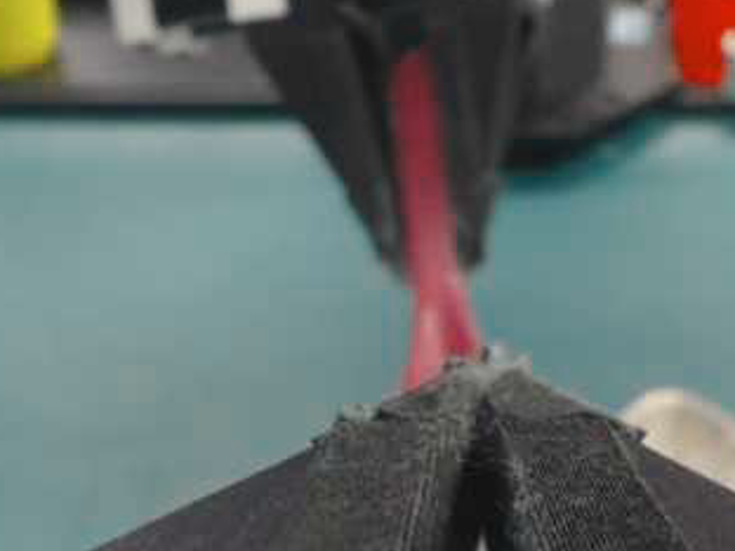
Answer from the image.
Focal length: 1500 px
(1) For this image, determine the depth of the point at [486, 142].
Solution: Its depth is about 31.9 cm.
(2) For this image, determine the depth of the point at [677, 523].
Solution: Its depth is about 7.3 cm.
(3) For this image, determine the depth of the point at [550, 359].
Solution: Its depth is about 56.0 cm.
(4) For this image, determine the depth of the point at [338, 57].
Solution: Its depth is about 31.9 cm.
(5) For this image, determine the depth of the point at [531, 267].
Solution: Its depth is about 62.1 cm.
